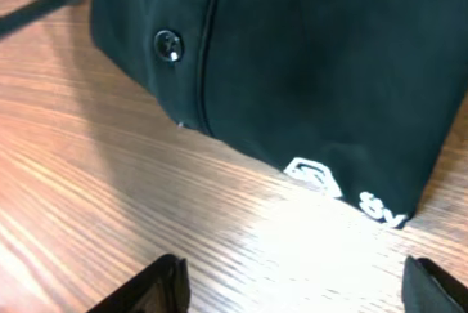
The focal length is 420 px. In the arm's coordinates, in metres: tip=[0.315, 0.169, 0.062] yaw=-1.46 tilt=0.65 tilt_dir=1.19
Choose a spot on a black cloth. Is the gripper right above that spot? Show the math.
Black cloth: at (332, 3)
Where the gripper would land: (389, 206)
Error right in the picture ≈ -0.015 m
Error up in the picture ≈ 0.066 m
Picture right, in the arm's axes = (cos(yaw), sin(yaw)) = (cos(-1.46), sin(-1.46)) = (0.111, -0.994)
Picture up, in the arm's axes = (-sin(yaw), cos(yaw)) = (0.994, 0.111)
Move = error right * picture right + error up * picture up = -0.015 * (0.111, -0.994) + 0.066 * (0.994, 0.111) = (0.064, 0.022) m
New position = tip + move = (0.315, 0.169) + (0.064, 0.022) = (0.379, 0.191) m
Distance to move = sqrt(0.064^2 + 0.022^2) = 0.068 m
Lined up (within 0.02 m)? 0.068 >= 0.02, so no
